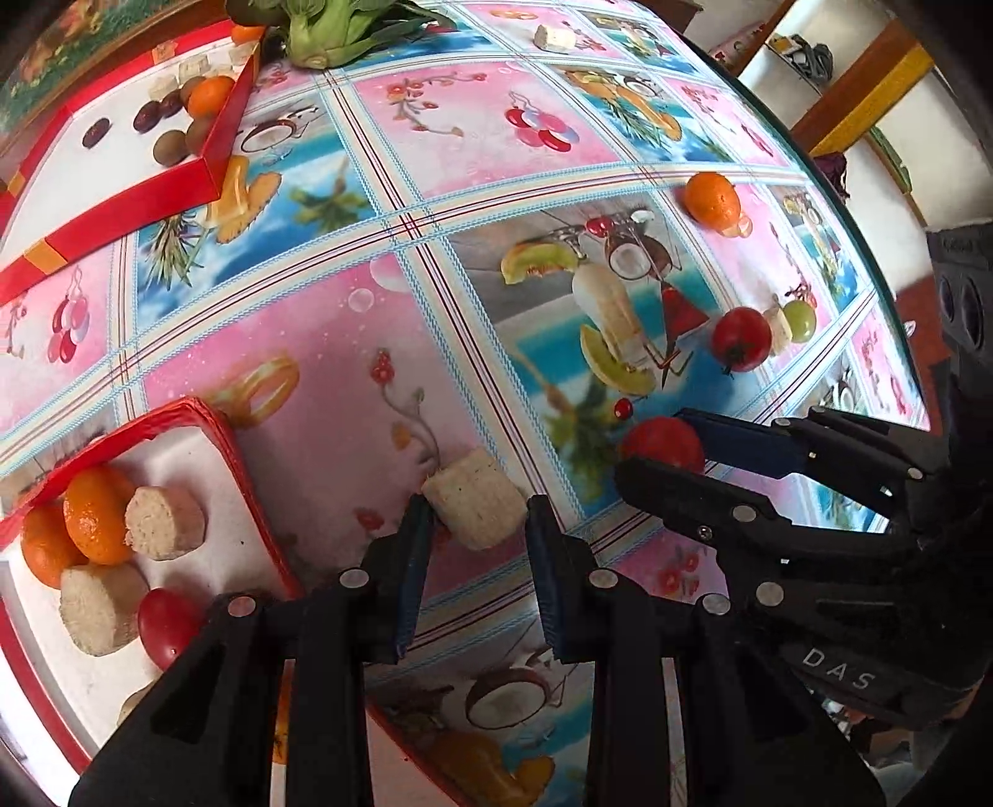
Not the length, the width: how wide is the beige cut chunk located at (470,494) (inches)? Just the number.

0.9

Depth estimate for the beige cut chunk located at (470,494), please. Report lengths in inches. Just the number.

4.3

